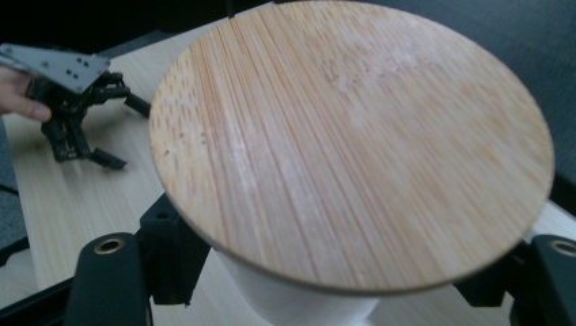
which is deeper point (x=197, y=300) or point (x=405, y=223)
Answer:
Point (x=197, y=300).
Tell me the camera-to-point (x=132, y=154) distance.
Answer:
I'd estimate 39.5 cm.
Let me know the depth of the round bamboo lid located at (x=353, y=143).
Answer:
Its depth is about 7.2 cm.
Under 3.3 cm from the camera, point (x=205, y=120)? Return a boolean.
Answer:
false
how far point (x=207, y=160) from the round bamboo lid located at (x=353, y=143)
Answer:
The distance is about 3.5 cm.
